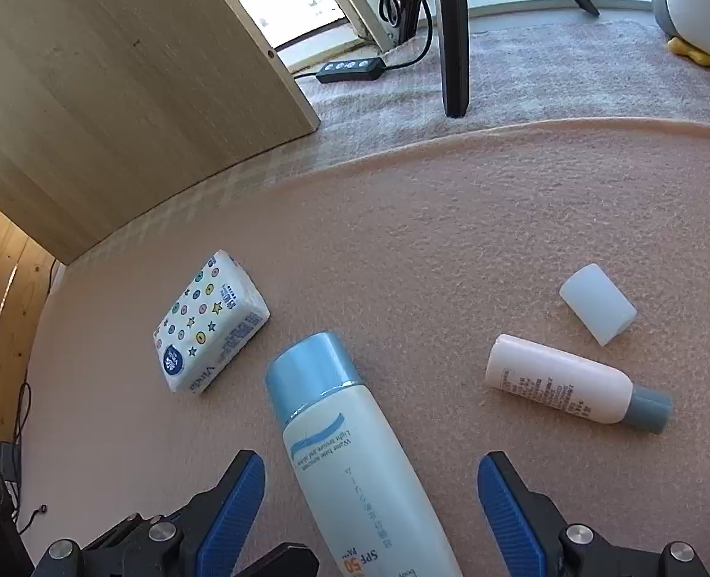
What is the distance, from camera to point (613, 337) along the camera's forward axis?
0.12m

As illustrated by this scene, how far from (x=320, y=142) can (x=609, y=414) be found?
0.26 meters

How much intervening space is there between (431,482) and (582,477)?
6.1 centimetres

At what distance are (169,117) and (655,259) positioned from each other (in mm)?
359

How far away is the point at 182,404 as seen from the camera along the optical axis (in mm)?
225

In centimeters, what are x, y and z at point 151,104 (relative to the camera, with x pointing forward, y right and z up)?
(27.2, -17.6, 17.0)

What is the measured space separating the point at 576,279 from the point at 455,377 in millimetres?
65

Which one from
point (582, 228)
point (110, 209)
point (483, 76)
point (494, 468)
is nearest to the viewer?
point (494, 468)

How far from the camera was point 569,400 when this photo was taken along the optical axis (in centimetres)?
11.2

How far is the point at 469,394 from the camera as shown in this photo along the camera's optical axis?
14.4 cm

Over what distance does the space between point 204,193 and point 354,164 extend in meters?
0.17

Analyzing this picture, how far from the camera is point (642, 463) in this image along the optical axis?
0.323 feet

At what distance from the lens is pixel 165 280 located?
0.990 ft

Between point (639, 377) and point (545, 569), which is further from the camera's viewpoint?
point (639, 377)

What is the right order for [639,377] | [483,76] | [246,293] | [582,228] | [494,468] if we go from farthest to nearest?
[483,76] → [246,293] → [582,228] → [639,377] → [494,468]

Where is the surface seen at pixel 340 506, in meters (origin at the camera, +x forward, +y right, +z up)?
(0.121, -0.006, -0.079)

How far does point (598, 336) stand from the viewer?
0.401ft

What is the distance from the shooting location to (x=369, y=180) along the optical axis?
0.743ft

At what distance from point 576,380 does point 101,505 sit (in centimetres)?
36.1

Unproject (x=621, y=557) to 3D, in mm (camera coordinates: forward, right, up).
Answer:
(53, 61, -57)

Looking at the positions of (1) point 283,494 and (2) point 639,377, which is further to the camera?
(1) point 283,494

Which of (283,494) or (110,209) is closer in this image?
(283,494)

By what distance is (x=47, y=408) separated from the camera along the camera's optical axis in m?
0.38
